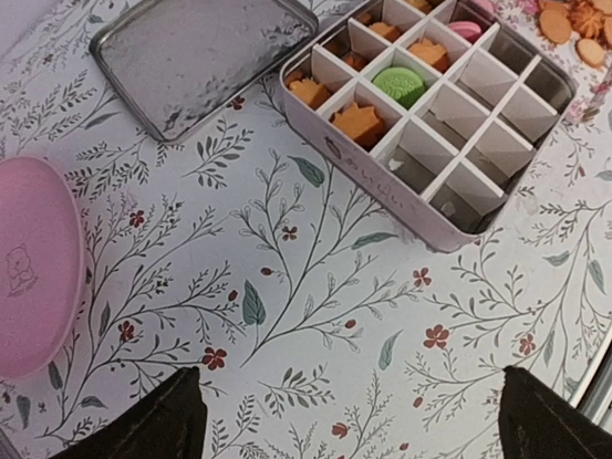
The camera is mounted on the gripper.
Moving straight along its axis, the tool tip reaches the level of the lid seen at (x=40, y=222) after 161 mm.
Moving straight along its axis, the tool tip reaches the level of the grey divided box seen at (x=454, y=156) after 173 mm.
Aligning the TCP with the grey divided box seen at (x=454, y=156) requires a shift to the right.
On the wrist cam picture, the grey divided box seen at (x=454, y=156) is away from where the fingers aim, vertically, by 9 mm up.
